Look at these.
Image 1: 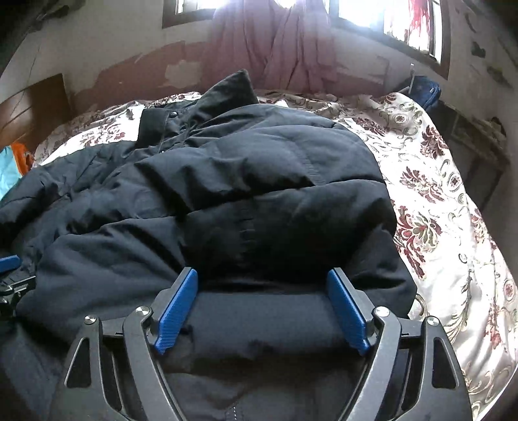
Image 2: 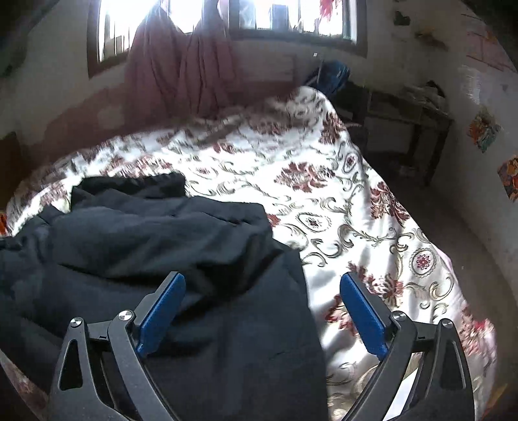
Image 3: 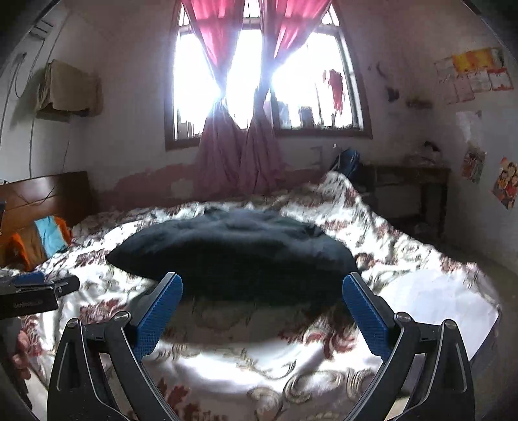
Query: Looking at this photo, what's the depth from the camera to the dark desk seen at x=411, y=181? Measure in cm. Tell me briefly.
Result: Maybe 124.9 centimeters.
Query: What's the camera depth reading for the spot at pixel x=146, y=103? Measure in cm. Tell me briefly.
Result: 131.2 centimeters, roughly.
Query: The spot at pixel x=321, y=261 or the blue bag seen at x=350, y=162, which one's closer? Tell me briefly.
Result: the spot at pixel x=321, y=261
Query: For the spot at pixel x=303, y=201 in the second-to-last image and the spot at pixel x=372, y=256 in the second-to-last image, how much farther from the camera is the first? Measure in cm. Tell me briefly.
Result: 10.0 centimeters behind.
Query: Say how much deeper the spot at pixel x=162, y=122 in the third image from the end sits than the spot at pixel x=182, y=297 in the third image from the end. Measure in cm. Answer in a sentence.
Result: The spot at pixel x=162, y=122 in the third image from the end sits 20.9 centimeters further back.
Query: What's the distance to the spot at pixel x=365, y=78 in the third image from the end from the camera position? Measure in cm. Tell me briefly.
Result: 78.5 centimeters, roughly.
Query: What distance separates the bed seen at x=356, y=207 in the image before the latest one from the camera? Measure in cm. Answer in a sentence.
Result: I'd say 47.2 centimeters.
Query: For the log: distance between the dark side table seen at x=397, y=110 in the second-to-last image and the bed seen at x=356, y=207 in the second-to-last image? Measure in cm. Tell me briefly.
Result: 87.6 centimeters
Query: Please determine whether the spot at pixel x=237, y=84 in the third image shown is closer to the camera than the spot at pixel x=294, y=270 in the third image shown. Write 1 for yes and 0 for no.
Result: 0
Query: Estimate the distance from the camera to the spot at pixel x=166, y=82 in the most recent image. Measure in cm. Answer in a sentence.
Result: I'd estimate 128.4 centimeters.
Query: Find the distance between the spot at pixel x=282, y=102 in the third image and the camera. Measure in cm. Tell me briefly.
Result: About 146.3 centimeters.
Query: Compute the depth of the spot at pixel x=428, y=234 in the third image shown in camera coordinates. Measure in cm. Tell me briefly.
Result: 148.1 centimeters or so.
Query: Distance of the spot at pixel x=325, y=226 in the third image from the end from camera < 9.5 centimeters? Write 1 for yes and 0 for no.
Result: 0
